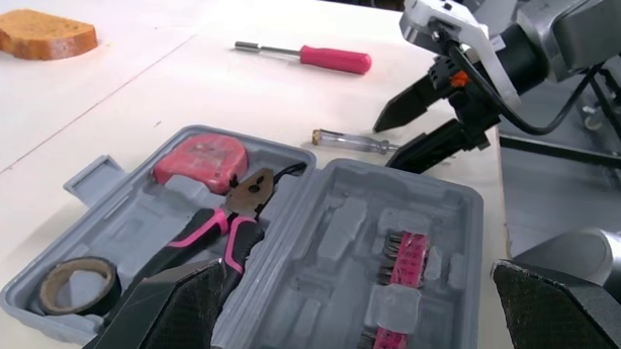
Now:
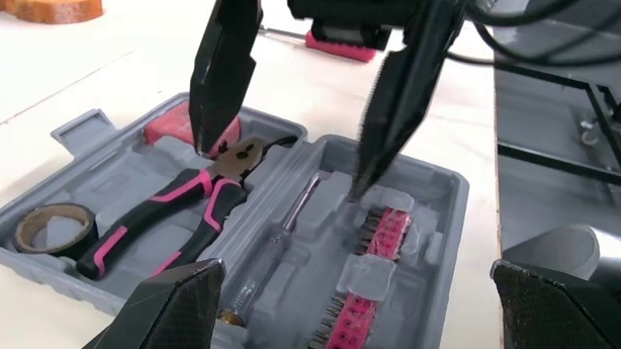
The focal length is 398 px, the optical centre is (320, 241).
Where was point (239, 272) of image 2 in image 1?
[267, 315]
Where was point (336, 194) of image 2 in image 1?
[352, 222]
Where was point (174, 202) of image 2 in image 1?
[193, 246]
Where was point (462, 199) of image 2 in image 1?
[478, 215]
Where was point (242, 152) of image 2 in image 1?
[253, 185]
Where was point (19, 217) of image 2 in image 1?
[42, 276]
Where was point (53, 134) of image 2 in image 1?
[65, 186]
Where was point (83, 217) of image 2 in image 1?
[104, 270]
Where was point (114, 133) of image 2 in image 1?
[125, 177]
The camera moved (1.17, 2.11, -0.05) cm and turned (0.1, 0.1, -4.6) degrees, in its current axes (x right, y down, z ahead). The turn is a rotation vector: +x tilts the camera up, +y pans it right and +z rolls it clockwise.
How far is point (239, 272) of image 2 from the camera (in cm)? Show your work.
Match in image 1: (267, 315)
Lens distortion: small
With the camera's turn undone = (267, 315) rotated by (-0.1, -0.1, 4.6) degrees = (260, 311)
Disparity in y = 311 - 272 = 39 px
Pixels from centre = 311 - 241 = 70 px
Depth = (focal length * move down - pixels from centre * move ahead) / disparity = (398 * 2.11 - 70 * (-0.05)) / 39 = (839.78 - (-3.5)) / 39 = 843.28 / 39 = 21.6 cm
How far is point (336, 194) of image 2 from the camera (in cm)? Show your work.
Match in image 1: (352, 222)
Lens distortion: small
With the camera's turn undone = (352, 222) rotated by (-0.1, -0.1, 4.6) degrees = (353, 225)
Disparity in y = 225 - 194 = 31 px
Pixels from centre = 225 - 241 = -16 px
Depth = (focal length * move down - pixels from centre * move ahead) / disparity = (398 * 2.11 - (-16) * (-0.05)) / 31 = (839.78 - 0.8) / 31 = 838.98 / 31 = 27.1 cm
